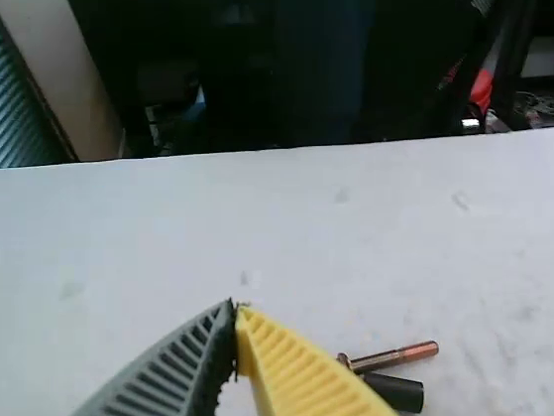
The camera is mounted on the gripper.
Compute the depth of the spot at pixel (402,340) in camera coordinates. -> ~29.5 cm
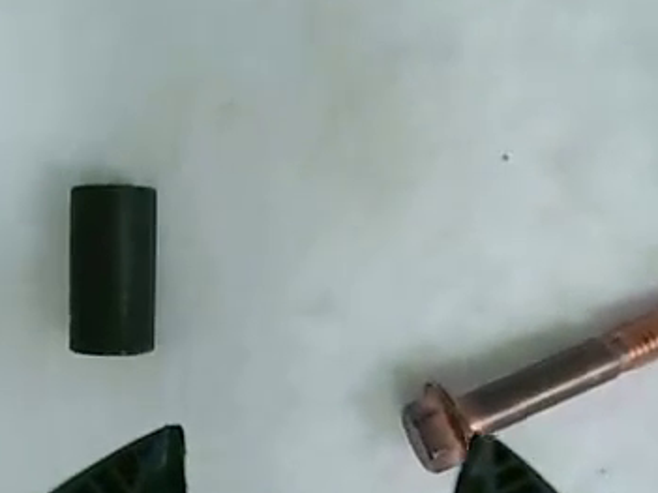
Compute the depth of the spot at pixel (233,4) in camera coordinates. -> ~18.3 cm
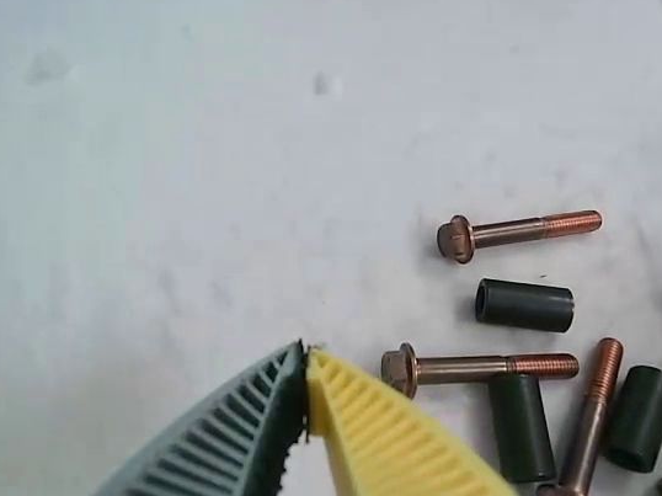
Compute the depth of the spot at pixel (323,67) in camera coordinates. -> ~30.6 cm
